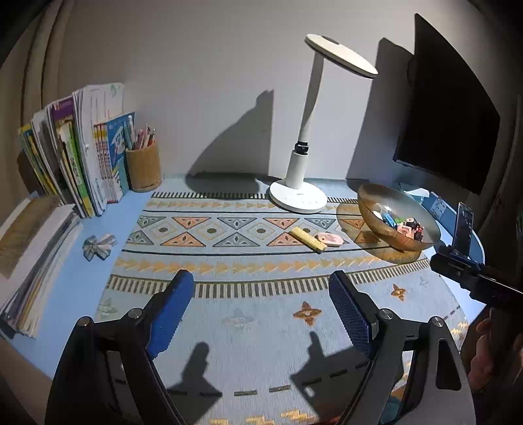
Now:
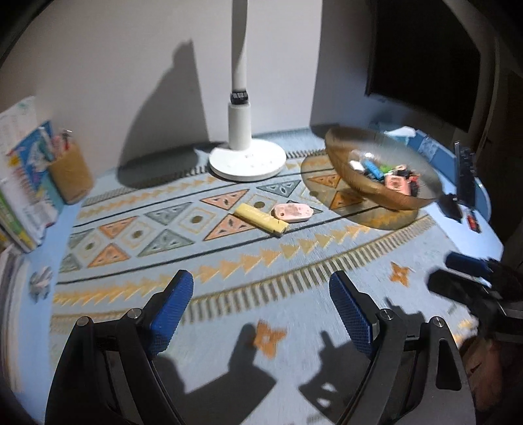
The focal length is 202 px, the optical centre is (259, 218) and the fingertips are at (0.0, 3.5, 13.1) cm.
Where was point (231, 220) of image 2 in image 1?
[286, 236]
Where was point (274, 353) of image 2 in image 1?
[312, 323]
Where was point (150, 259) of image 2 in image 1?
[224, 250]
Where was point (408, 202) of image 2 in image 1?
[412, 244]
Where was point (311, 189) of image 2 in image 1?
[342, 226]
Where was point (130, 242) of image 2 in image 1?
[204, 235]
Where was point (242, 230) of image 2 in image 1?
[294, 244]
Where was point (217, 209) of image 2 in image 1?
[276, 227]
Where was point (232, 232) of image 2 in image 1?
[287, 244]
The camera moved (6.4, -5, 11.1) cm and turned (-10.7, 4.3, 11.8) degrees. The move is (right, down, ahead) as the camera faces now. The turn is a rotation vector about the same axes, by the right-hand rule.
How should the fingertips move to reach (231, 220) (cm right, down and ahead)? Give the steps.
Match in image 1: (286, 236)
Lens distortion: small
Without the rotation = (286, 236) rotated by (10.7, -4.3, -11.8) degrees = (270, 194)
Shift in x = 270 - 231 = 39 px
Pixels from centre = 270 - 259 = 11 px
Depth = (focal length × move right - pixels from centre × move ahead) / shift = (202 × 6.4 - 11 × 11.1) / 39 = (1292.8 - 122.1) / 39 = 1170.7 / 39 = 30.0 cm
Right of the camera = (x - centre x) × depth / focal length = (231 - 259) × 30.0 / 202 = -4.2 cm
Down from the camera = (y - centre y) × depth / focal length = (220 - 218) × 30.0 / 202 = 0.3 cm
From the fingertips = (right, down, depth) - fingertips = (-4.2, 0.3, 30.0) - (0.0, 3.5, 13.1) = (-4.2, -3.2, 16.9) cm
Would closing now pinch that exact spot? no
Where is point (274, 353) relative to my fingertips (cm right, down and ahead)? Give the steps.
Match in image 1: (312, 323)
Lens distortion: too large to triangulate
Depth by eye ≈ 16.6 cm
Right of the camera ≈ 1.5 cm
Down from the camera ≈ 13.3 cm
From the fingertips = (right, down, depth) - fingertips = (1.5, 13.3, 16.6) - (0.0, 3.5, 13.1) = (1.5, 9.8, 3.5) cm
Would closing now pinch that exact spot? no
